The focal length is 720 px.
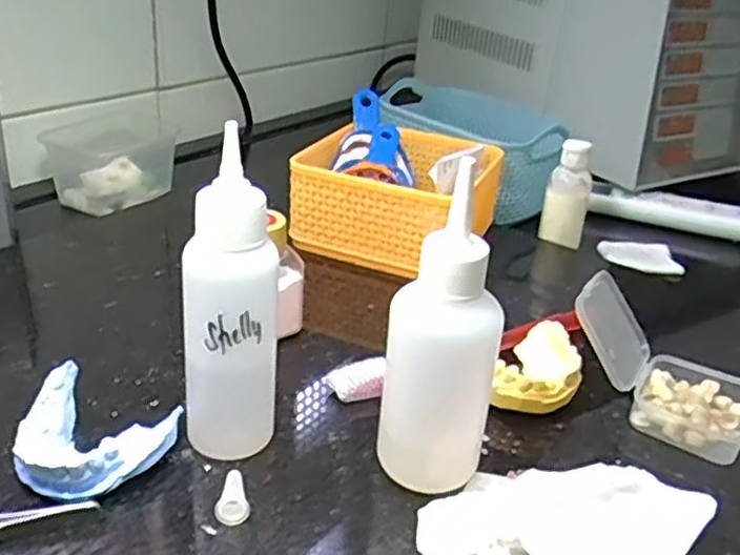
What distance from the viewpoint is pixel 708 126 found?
692mm

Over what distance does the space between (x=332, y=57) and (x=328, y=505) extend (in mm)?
833

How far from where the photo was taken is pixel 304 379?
0.391 metres

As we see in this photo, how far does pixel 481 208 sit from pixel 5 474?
0.391 metres

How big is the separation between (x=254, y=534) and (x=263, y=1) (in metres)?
0.913

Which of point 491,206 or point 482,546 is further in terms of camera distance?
point 491,206

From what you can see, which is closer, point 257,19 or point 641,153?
point 641,153

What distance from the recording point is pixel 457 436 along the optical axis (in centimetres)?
31.1

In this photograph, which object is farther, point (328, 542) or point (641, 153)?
point (641, 153)

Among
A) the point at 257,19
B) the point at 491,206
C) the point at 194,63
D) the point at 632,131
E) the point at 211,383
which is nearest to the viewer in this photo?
the point at 211,383

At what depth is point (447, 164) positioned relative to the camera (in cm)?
50.6

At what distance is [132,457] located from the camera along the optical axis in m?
0.309

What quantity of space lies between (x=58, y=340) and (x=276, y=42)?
0.640 m

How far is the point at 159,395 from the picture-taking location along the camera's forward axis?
363mm

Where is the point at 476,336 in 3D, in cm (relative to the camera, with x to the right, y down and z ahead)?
(4.3, 2.4, 29.3)

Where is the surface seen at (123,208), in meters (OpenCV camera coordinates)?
(-0.202, -0.057, 0.593)

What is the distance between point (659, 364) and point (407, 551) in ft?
0.627

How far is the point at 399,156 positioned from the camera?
22.19 inches

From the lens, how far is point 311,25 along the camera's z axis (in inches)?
40.97

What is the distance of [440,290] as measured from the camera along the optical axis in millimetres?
283

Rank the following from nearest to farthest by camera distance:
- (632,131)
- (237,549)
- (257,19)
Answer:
(237,549) → (632,131) → (257,19)

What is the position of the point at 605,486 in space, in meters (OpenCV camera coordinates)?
(0.109, 0.096, 0.333)

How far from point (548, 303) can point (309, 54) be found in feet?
2.040
